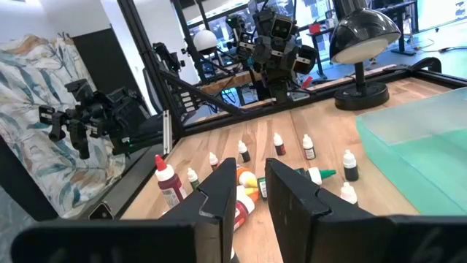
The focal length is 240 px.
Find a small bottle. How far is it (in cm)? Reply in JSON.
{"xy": [351, 170], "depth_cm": 35.2}
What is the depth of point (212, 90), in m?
1.872
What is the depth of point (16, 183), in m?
2.276
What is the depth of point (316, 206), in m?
0.066
